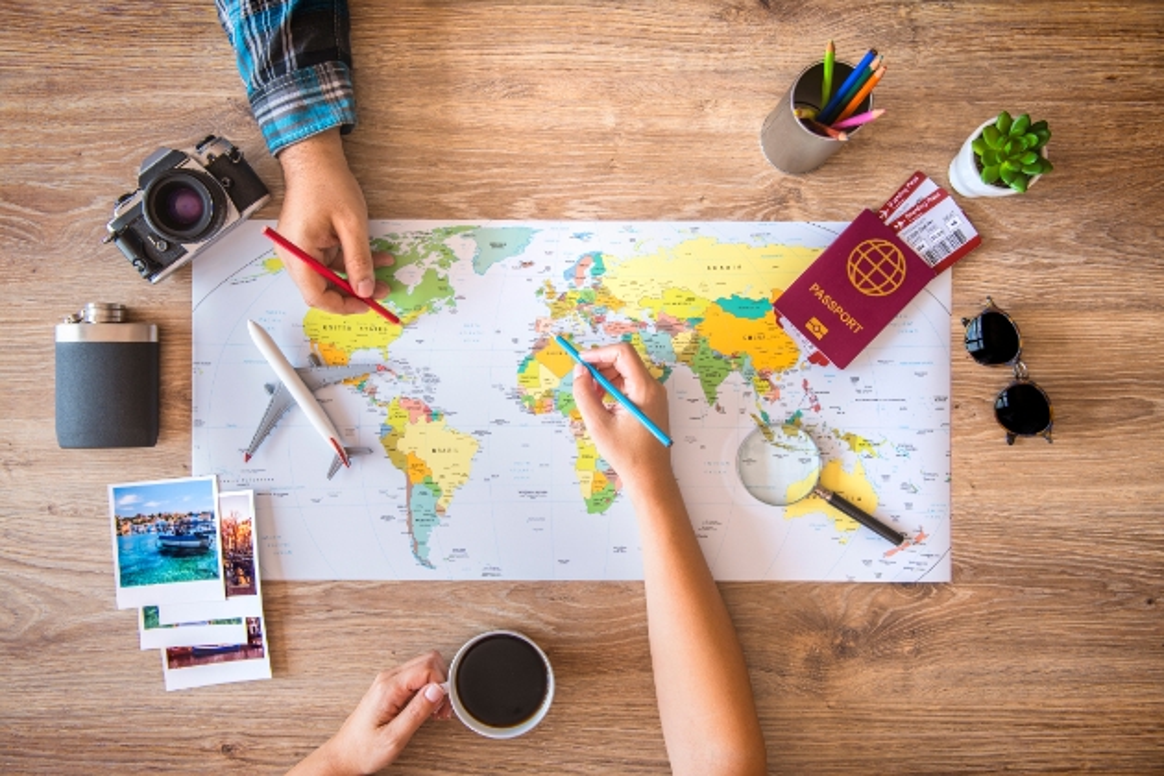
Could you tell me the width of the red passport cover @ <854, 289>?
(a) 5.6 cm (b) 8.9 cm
b
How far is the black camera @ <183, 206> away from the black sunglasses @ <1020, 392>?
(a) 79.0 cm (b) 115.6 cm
a
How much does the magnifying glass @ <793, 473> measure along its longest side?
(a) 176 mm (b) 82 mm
a
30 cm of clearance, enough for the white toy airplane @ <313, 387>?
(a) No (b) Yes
b
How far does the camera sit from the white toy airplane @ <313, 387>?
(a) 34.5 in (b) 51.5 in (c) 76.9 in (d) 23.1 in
a
